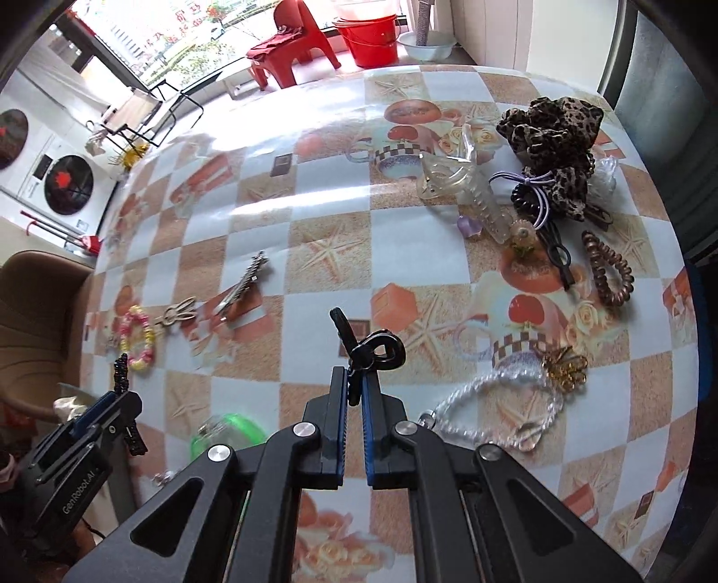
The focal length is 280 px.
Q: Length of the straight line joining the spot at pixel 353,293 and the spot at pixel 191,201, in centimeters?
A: around 22.9 cm
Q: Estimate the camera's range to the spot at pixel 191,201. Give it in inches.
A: around 10.3 in
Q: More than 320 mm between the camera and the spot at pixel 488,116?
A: no
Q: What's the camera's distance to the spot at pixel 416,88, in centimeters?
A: around 21.7 cm
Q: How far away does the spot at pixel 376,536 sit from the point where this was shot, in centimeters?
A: around 14.2 cm
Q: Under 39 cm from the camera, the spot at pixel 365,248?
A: yes
